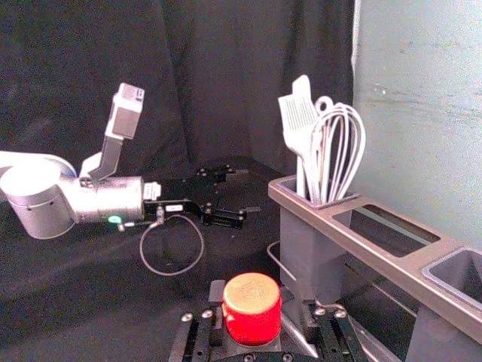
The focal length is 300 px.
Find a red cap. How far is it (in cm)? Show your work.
Position in the image: (251, 296)
Edges: (251, 273), (251, 345)
Size in pixels = 345 - 273 = 72 px
True size ≈ 3.6 cm
Distance from the camera = focal length * true size / size in pixels = 300 * 3.6 / 72 = 15.0 cm
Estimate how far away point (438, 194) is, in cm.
71.5
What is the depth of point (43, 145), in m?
0.694
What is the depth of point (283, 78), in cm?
82.3
